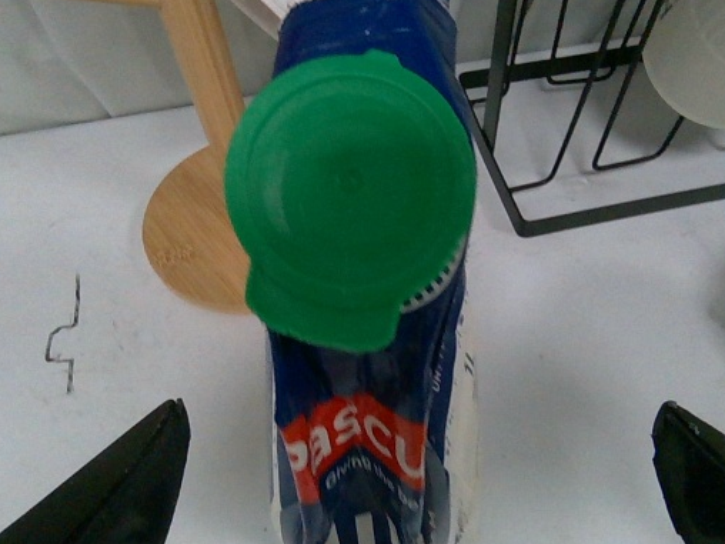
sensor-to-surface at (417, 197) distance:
6 centimeters
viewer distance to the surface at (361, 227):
6 centimeters
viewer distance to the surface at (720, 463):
8 centimeters
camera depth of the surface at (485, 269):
30 centimeters
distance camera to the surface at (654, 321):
28 centimeters
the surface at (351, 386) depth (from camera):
8 centimeters
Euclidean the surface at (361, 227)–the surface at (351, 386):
3 centimeters
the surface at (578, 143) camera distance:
35 centimeters
